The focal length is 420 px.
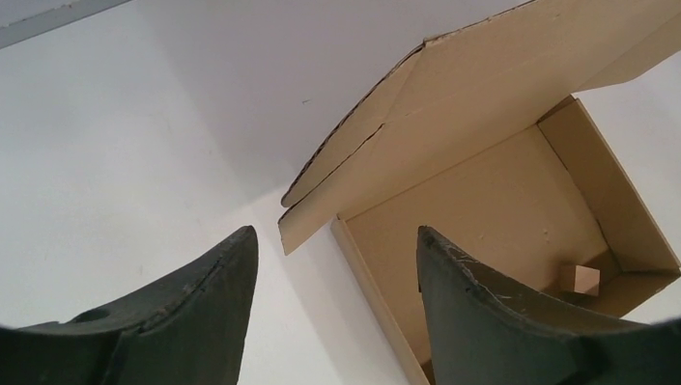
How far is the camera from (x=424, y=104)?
6.28 inches

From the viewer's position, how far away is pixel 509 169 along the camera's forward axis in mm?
434

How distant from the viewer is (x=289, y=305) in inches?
14.95

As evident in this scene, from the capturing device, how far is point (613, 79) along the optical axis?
0.38m

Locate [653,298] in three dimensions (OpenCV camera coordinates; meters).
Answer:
(0.326, 0.110, 0.430)

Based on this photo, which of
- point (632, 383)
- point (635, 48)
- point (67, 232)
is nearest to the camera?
point (632, 383)

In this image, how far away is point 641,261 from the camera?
0.40 metres

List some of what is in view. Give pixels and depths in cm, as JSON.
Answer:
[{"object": "box", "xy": [468, 204], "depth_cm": 42.1}]

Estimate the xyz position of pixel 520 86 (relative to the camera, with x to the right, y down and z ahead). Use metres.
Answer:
(0.095, -0.057, 0.219)

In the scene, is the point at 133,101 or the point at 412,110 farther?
the point at 133,101

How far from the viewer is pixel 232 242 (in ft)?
0.40

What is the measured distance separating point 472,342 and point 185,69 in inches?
15.65

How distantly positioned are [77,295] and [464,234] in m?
0.36

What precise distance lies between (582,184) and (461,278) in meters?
0.41

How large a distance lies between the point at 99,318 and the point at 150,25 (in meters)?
0.42

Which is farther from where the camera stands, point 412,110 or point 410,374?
point 410,374

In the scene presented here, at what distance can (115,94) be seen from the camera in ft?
1.29

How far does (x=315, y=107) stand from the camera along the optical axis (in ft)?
1.37
